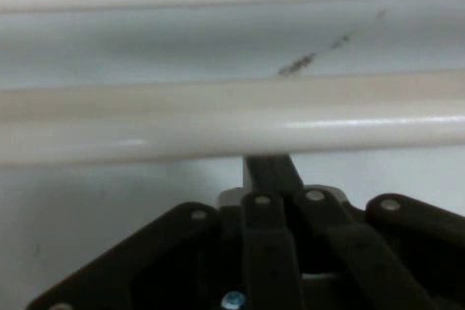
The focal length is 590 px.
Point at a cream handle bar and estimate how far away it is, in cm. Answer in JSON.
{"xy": [155, 134], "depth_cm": 13.4}
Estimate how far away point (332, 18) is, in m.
0.28
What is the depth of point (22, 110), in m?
0.14
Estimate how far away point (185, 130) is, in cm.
13.4
